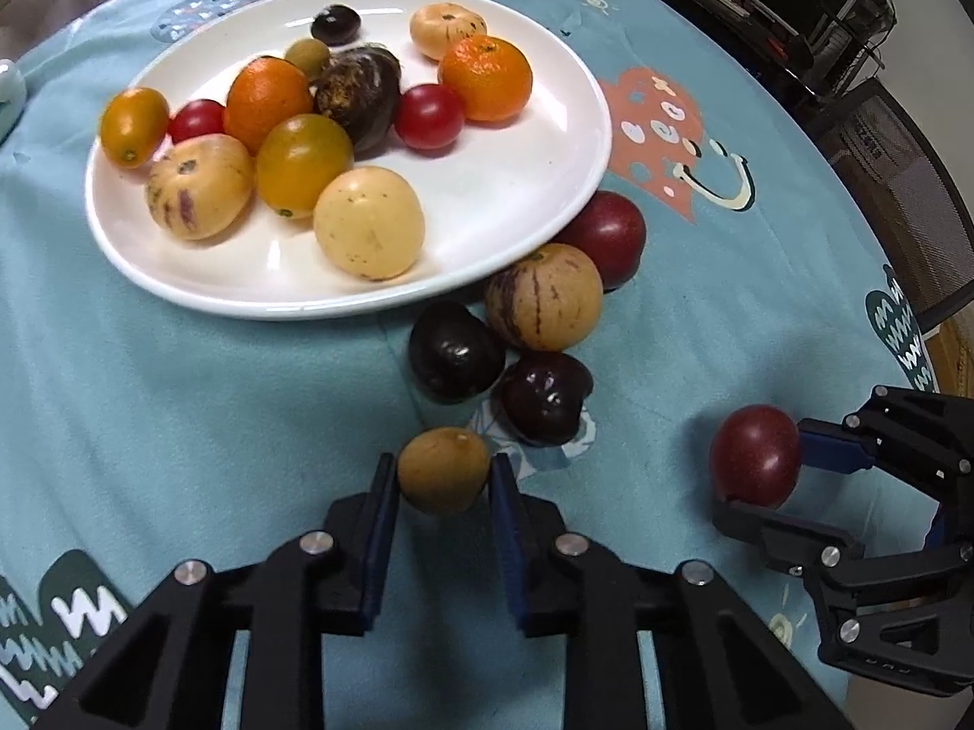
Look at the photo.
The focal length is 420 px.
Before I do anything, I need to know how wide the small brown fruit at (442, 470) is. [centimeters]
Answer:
2.6 centimeters
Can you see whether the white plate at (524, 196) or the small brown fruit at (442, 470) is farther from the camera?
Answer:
the white plate
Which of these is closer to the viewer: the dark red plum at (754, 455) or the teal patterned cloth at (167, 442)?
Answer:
the dark red plum
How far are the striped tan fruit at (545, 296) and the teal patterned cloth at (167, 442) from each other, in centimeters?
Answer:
14.3 centimeters
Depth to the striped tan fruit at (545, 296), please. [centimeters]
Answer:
12.5 centimeters
